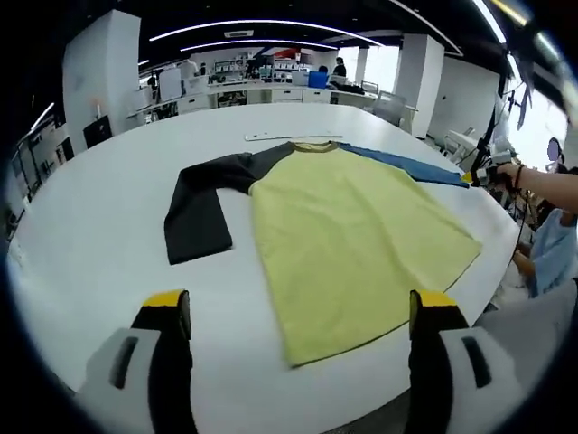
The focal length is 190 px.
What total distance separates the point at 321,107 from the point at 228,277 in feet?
3.290

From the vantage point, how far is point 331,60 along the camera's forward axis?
4936 millimetres

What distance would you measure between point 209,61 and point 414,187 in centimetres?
711.7

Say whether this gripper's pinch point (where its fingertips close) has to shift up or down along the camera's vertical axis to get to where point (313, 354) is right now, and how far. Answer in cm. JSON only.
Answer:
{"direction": "down", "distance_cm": 7.4}

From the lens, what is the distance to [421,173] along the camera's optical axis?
0.417 m

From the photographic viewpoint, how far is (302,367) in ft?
0.409

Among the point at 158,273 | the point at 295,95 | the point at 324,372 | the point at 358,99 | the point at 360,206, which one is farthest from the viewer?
the point at 358,99

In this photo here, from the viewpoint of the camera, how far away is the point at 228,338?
139mm

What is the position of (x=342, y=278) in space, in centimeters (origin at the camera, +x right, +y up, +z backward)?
(5.0, -7.2, -19.6)

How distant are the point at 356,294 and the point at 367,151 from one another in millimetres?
401

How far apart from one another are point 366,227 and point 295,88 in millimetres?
2377

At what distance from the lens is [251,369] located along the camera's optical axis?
0.119 meters

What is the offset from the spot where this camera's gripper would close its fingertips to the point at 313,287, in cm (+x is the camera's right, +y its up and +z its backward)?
(2.0, -2.7, -6.3)

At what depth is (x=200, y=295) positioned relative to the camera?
0.550 feet

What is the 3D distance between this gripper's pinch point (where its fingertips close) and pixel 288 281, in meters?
0.070

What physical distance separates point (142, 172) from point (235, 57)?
6.687m

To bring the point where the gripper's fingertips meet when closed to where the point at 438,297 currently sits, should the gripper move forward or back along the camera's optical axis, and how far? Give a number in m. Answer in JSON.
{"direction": "back", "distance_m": 0.047}

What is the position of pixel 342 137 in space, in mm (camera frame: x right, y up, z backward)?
(139, 228, -545)

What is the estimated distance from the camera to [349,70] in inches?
195.83

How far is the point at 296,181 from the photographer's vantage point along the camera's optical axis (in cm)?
32.8

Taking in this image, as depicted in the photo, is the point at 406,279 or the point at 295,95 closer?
the point at 406,279

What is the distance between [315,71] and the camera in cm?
213.3

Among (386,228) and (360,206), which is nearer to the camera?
(386,228)

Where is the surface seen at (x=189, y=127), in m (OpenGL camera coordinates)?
(-0.412, 0.320, -0.591)

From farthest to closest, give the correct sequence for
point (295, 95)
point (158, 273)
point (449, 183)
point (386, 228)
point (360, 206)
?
point (295, 95) → point (449, 183) → point (360, 206) → point (386, 228) → point (158, 273)

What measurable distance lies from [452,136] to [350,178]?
237.1 cm

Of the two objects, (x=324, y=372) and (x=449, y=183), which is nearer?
(x=324, y=372)
